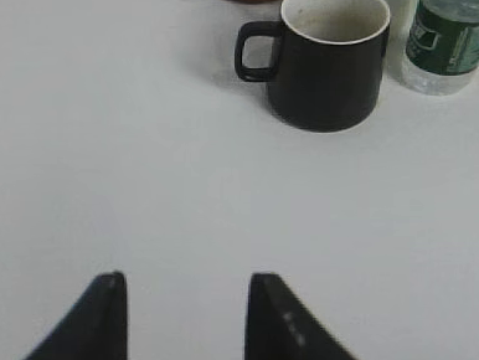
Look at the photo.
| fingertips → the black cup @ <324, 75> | 36.6 cm |
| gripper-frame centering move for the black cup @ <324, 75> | right 10.9 cm and down 3.3 cm |
